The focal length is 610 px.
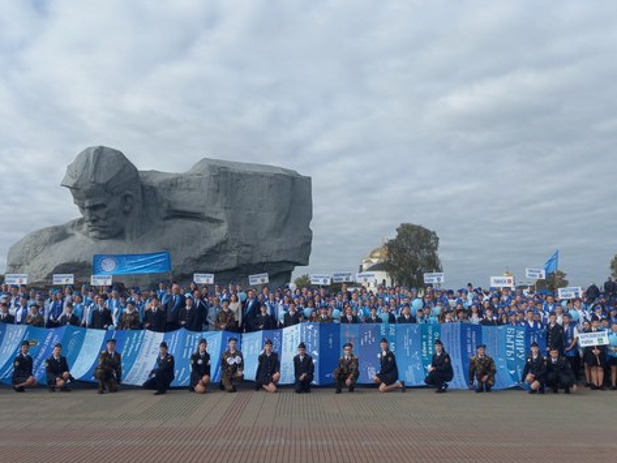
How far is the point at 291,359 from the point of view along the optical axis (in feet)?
46.1

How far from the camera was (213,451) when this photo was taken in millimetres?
7446

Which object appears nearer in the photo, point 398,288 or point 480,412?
point 480,412

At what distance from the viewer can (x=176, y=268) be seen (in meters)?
23.7

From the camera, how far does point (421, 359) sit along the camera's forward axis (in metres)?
14.1

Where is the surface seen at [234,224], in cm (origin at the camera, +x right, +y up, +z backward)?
(-302, 26, -2492)

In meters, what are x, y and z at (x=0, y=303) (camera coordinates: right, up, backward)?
(-8.29, -1.94, -16.48)

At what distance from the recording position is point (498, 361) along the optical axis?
46.7ft

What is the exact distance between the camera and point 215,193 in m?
25.1

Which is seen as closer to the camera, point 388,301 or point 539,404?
point 539,404

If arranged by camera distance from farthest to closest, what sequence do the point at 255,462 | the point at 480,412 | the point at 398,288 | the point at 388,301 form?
1. the point at 398,288
2. the point at 388,301
3. the point at 480,412
4. the point at 255,462

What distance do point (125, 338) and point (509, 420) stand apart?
892 centimetres

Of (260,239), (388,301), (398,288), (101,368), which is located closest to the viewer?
(101,368)

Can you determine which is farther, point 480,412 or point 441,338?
point 441,338

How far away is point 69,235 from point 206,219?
215 inches

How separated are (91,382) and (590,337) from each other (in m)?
11.3

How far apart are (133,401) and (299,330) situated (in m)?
4.07

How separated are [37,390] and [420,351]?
28.4 ft

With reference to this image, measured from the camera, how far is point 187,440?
8.17 m

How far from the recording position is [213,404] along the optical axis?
11.4 m

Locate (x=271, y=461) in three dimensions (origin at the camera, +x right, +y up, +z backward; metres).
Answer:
(-0.42, -2.63, -6.96)

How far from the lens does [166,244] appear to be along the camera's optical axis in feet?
78.5

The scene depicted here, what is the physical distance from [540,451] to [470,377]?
649cm
